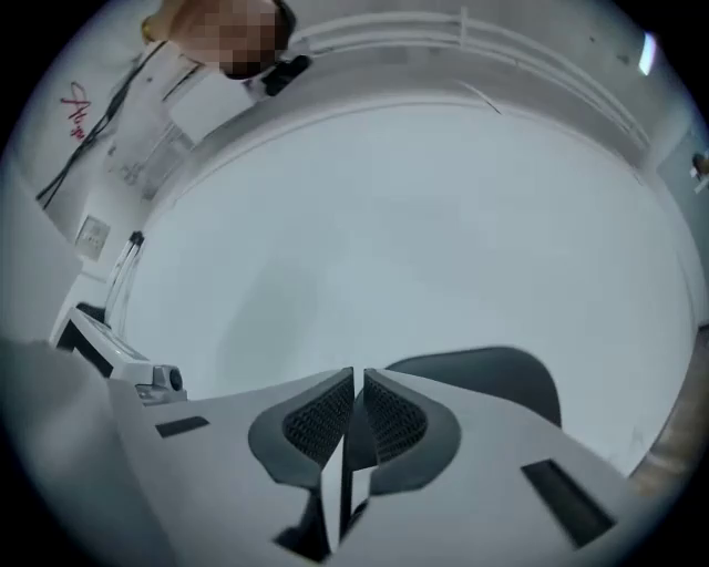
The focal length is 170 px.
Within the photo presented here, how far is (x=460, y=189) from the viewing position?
36.8 cm

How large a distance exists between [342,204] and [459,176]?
1.121ft

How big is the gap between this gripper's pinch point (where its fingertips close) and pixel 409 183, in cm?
46.8

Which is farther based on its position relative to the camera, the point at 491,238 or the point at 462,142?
the point at 462,142

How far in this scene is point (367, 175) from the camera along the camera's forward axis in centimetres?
44.3

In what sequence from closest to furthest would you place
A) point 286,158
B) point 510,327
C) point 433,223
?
point 510,327 < point 433,223 < point 286,158

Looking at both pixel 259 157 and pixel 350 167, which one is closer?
pixel 350 167

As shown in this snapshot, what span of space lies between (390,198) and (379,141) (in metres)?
0.309

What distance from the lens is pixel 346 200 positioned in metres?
0.428

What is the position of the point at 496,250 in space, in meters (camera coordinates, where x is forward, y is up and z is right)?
(0.306, 0.074, 0.315)

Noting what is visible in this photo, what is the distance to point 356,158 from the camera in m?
0.481

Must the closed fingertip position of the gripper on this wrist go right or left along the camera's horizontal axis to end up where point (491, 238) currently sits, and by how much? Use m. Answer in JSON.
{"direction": "right", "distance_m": 0.317}

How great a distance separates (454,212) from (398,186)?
163 mm

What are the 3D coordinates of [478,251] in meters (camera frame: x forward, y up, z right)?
(0.315, 0.070, 0.266)

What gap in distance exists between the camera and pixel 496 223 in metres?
0.323

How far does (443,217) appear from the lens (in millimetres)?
355

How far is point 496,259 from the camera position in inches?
11.88

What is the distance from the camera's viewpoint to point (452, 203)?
0.361m

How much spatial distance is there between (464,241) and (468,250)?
0.022 meters

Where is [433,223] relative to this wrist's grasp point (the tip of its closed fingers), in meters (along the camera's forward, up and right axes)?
(0.249, 0.194, 0.187)

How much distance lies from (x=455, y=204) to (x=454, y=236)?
0.099 meters

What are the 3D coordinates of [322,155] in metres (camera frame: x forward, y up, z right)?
(0.526, 0.477, -0.124)

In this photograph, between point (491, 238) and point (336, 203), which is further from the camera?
point (336, 203)

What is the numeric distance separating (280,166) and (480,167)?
2.371ft

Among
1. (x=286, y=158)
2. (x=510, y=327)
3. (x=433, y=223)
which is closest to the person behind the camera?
(x=510, y=327)

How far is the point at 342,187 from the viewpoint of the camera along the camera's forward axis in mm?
447
